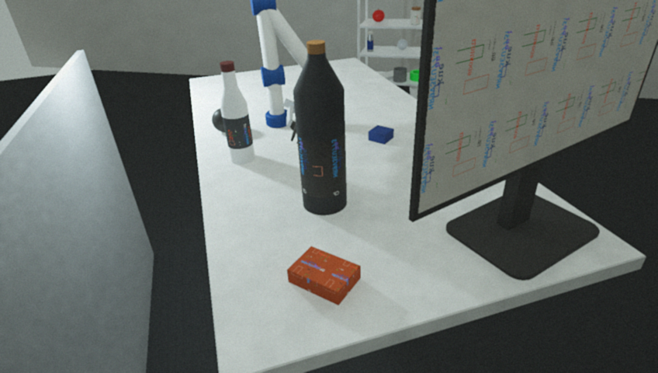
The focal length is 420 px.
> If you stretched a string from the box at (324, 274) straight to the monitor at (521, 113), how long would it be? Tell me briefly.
The vector from the box at (324, 274) to the monitor at (521, 113) has a length of 0.358m.
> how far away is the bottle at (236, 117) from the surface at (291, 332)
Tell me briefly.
The bottle at (236, 117) lies at a distance from the surface at (291, 332) of about 0.524m.
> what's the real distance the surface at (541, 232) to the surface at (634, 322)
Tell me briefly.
Measured point to point, the surface at (541, 232) and the surface at (634, 322) are 1.147m apart.
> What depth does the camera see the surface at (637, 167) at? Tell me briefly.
The surface at (637, 167) has a depth from the camera of 2.405m.
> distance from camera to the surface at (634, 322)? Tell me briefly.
The surface at (634, 322) is at a depth of 1.496m.
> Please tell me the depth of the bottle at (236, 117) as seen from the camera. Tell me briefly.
The camera is separated from the bottle at (236, 117) by 0.927m.
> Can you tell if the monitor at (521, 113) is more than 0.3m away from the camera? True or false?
true
